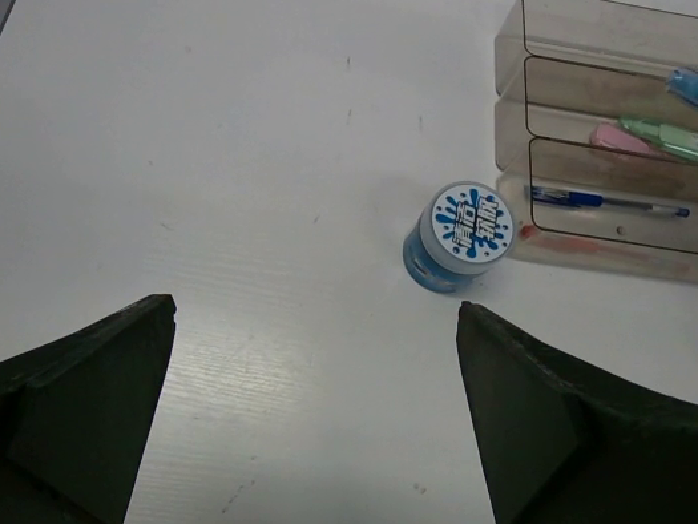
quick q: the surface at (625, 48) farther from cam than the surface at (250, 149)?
yes
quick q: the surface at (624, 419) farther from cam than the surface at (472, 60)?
no
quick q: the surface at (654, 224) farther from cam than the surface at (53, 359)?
yes
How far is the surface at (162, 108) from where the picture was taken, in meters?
0.428
